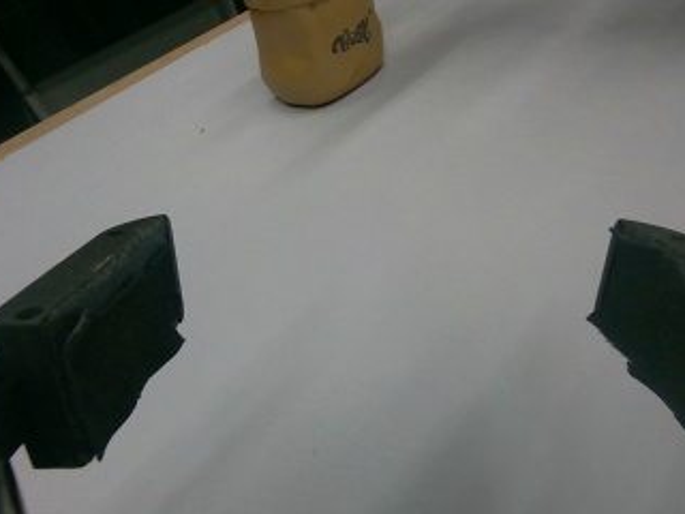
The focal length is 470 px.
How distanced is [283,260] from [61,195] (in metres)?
0.182

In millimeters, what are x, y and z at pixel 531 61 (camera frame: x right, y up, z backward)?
(116, 120, -279)

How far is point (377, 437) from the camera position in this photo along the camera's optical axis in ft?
0.458

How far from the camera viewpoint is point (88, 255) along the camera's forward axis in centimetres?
8.2

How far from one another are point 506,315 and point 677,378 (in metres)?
0.086

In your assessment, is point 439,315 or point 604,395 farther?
point 439,315

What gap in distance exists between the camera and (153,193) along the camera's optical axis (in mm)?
273

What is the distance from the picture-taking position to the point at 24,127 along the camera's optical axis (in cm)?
142.7

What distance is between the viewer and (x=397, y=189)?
222 mm

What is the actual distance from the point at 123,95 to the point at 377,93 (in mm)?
243

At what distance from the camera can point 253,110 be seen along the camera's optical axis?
1.049 ft

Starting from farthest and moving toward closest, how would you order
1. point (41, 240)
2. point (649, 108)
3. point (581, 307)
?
point (41, 240) → point (649, 108) → point (581, 307)

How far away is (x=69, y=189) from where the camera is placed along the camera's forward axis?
11.86 inches

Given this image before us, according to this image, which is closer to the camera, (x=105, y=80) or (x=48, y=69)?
(x=48, y=69)

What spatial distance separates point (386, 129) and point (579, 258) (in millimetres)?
134

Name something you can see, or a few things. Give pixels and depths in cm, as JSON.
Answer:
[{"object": "cup", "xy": [317, 43], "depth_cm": 26.9}]

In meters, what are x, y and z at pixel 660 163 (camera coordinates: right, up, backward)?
(0.136, 0.040, -0.193)

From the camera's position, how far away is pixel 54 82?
1.478 metres
